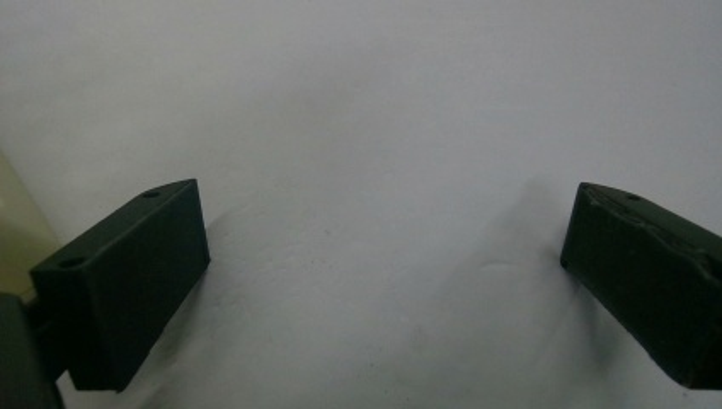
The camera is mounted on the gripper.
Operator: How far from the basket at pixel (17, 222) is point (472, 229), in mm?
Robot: roughly 110 mm
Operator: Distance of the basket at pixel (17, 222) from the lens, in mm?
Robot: roughly 82 mm
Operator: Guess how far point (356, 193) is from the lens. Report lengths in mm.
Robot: roughly 106 mm
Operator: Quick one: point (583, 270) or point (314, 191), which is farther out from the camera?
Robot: point (314, 191)
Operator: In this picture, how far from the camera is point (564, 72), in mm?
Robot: roughly 127 mm
